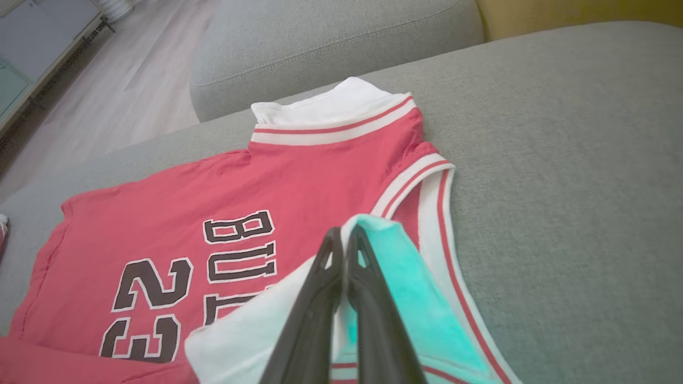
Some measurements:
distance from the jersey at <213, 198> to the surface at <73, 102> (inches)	97.8
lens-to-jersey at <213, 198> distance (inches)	9.4
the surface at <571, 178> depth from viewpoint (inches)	6.6
